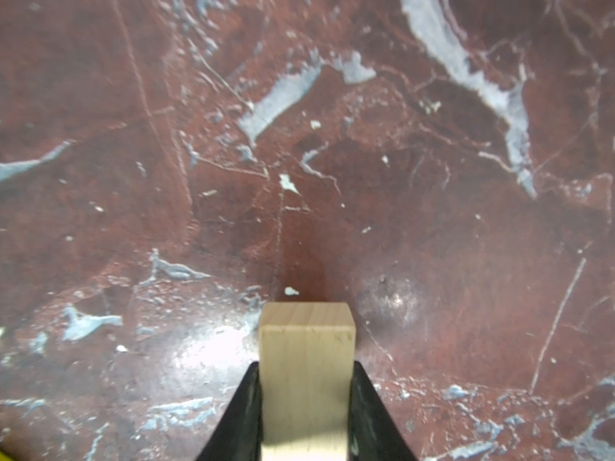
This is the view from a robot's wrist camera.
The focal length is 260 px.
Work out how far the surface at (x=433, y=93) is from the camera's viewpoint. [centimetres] From the viewpoint of this photo, the surface at (x=433, y=93) is 9.2 centimeters away.
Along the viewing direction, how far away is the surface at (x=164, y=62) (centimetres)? Relative to the camera, the surface at (x=164, y=62) sits at a depth of 8.6 centimeters.
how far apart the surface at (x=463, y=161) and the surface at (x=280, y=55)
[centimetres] In the real scene, the surface at (x=463, y=161) and the surface at (x=280, y=55) are separated by 7.5 centimeters, point to point.
